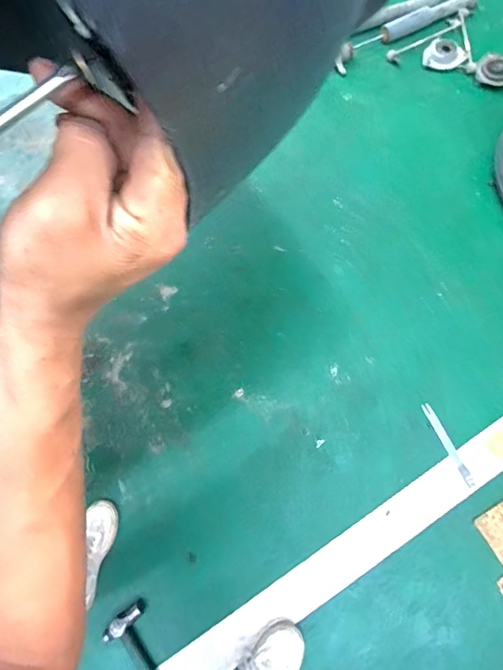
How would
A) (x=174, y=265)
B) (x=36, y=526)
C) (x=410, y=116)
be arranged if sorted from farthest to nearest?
(x=410, y=116) > (x=174, y=265) > (x=36, y=526)

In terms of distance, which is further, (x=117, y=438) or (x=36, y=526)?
(x=117, y=438)

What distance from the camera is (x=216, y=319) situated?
1.260 m

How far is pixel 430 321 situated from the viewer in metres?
1.175

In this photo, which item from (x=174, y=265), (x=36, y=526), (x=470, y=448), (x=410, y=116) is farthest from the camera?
(x=410, y=116)

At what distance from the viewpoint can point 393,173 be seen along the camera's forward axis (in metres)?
1.366

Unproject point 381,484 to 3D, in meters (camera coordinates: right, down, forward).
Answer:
(0.345, 0.397, 1.084)

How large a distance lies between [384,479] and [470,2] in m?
1.762

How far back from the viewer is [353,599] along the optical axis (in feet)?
3.329

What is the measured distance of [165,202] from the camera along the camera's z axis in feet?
0.593

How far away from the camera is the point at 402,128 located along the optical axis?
1.434 m

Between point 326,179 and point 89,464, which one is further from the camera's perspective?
point 326,179

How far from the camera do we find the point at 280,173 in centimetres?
135.5

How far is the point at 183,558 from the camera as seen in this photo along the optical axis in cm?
103.9

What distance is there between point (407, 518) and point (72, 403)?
3.433ft

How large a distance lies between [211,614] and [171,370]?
63.1cm

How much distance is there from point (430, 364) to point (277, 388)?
0.439 meters

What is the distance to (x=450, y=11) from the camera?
1.535 metres

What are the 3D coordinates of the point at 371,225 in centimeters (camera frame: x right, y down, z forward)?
(38.8, -35.6, 132.0)

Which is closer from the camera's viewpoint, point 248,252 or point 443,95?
point 248,252

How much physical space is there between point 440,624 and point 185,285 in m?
1.126

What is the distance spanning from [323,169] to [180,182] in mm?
1307

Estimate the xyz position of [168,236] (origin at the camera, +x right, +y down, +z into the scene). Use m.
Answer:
(-0.038, -0.046, 0.189)
